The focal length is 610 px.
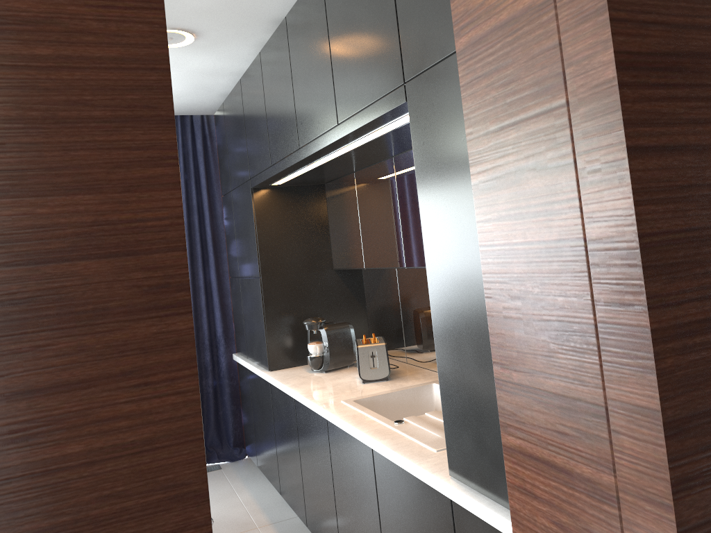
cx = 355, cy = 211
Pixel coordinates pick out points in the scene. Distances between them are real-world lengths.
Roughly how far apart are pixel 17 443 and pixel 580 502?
0.92 m

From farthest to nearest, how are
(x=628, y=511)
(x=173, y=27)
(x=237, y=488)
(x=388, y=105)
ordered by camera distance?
(x=237, y=488) > (x=173, y=27) > (x=388, y=105) > (x=628, y=511)

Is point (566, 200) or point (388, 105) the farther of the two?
point (388, 105)

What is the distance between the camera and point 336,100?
2351mm

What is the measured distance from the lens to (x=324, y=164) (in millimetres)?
3034

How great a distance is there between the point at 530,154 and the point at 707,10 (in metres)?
0.37

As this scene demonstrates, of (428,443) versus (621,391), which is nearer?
(621,391)

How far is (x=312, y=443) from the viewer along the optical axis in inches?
117

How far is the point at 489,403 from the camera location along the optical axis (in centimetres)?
156

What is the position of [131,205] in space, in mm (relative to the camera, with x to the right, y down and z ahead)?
(-236, -6, 647)

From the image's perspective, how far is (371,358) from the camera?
10.1ft

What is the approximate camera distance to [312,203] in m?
3.86

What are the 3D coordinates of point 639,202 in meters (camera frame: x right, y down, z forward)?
(0.43, -0.01, 0.93)

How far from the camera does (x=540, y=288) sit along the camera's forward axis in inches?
44.5

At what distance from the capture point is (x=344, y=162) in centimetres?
304

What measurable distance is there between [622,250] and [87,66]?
2.58 ft

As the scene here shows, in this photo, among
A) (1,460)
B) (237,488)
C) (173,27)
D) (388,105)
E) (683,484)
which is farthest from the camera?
(237,488)

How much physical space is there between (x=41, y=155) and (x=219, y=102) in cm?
380

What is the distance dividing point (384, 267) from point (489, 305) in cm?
191

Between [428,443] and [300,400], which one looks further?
[300,400]

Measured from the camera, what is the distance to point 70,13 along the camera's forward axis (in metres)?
0.64

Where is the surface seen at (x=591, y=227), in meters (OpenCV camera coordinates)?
(0.39, 0.03, 1.00)

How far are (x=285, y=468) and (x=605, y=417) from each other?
111 inches
